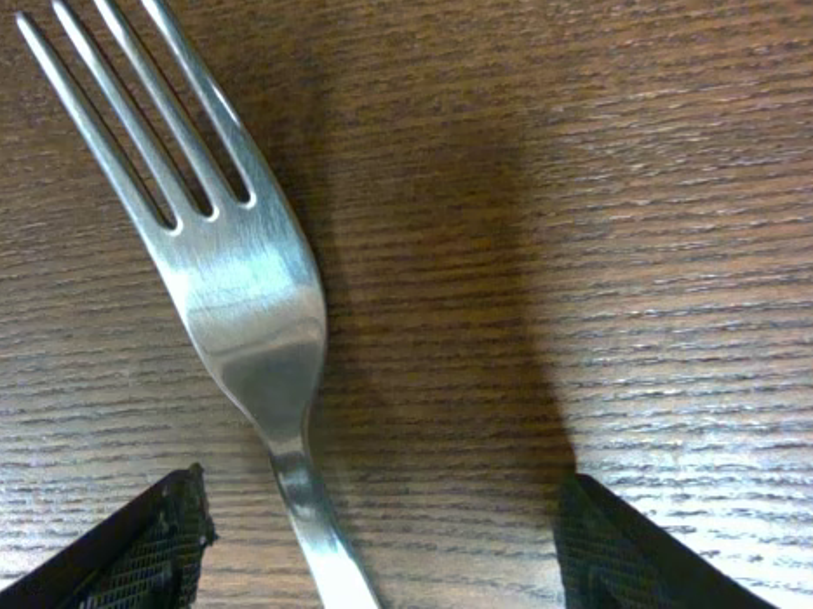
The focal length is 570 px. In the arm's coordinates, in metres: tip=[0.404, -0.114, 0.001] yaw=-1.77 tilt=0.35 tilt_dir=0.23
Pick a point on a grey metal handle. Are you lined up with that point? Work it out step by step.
Grey metal handle: at (331, 559)
Where the gripper would land: (379, 482)
Error right in the picture ≈ -0.009 m
Error up in the picture ≈ -0.015 m
Picture right, in the arm's axes = (cos(yaw), sin(yaw)) = (cos(-1.77), sin(-1.77)) = (-0.198, -0.980)
Picture up, in the arm's axes = (-sin(yaw), cos(yaw)) = (0.980, -0.198)
Move = error right × picture right + error up × picture up = -0.009 × (-0.198, -0.980) + (-0.015) × (0.980, -0.198) = (-0.013, 0.012) m
Target = tip + move = (0.404, -0.114) + (-0.013, 0.012) = (0.391, -0.102) m
Length of the move = √((-0.013)² + 0.012²) = 0.018 m
Lined up (within 0.02 m)? 0.018 < 0.02, so yes
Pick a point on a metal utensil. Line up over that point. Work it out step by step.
Metal utensil: at (230, 254)
Where the gripper would land: (379, 482)
Error right in the picture ≈ -0.025 m
Error up in the picture ≈ 0.041 m
Picture right, in the arm's axes = (cos(yaw), sin(yaw)) = (cos(-1.77), sin(-1.77)) = (-0.198, -0.980)
Picture up, in the arm's axes = (-sin(yaw), cos(yaw)) = (0.980, -0.198)
Move = error right × picture right + error up × picture up = -0.025 × (-0.198, -0.980) + 0.041 × (0.980, -0.198) = (0.045, 0.016) m
Target = tip + move = (0.404, -0.114) + (0.045, 0.016) = (0.449, -0.098) m
Length of the move = √(0.045² + 0.016²) = 0.048 m
Lined up before moving (within 0.02 m)? 0.048 ≥ 0.02, so no
